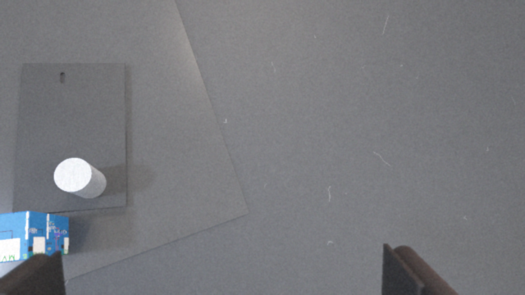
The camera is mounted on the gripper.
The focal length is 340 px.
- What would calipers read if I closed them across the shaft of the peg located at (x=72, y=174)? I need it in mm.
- 31 millimetres
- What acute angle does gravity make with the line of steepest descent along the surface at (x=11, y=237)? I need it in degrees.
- 90 deg
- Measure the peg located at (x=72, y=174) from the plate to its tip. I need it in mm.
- 56 millimetres
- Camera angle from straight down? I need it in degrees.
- 18 deg
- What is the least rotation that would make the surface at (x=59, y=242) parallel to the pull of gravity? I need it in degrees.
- 0 deg
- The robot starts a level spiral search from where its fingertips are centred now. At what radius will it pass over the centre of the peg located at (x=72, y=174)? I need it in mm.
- 138 millimetres
